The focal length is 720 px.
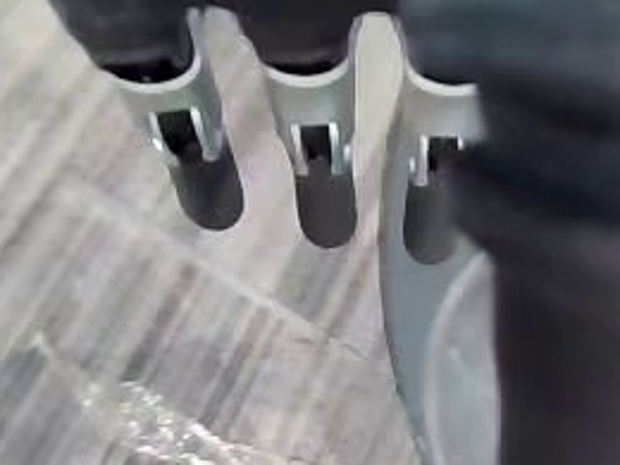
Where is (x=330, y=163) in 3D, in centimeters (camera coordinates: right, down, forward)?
(0.5, -1.4, 15.6)

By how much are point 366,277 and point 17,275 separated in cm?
28.4

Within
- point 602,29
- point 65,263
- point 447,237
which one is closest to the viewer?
point 602,29

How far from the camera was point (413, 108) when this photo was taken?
0.120m

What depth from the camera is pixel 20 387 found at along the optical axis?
21.04 inches

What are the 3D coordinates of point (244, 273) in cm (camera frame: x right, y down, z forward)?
(-5.4, 3.5, 62.6)

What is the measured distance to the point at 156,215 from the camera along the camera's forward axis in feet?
2.008

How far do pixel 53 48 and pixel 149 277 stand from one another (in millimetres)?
186

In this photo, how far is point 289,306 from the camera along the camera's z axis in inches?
24.90

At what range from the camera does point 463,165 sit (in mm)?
63

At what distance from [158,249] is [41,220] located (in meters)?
0.084

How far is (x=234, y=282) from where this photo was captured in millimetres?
620

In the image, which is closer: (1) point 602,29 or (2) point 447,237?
(1) point 602,29

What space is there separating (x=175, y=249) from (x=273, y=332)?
4.04 inches

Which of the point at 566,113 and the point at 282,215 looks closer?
the point at 566,113

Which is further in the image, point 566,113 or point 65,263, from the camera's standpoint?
point 65,263

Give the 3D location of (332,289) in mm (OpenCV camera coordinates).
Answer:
(20, 51, 655)

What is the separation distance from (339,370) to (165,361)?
150mm

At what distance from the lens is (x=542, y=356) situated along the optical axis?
0.058 m

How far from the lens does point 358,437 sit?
62.1 centimetres

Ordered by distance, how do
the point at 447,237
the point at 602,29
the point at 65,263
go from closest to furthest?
the point at 602,29, the point at 447,237, the point at 65,263

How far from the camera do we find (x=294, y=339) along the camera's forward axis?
625 millimetres
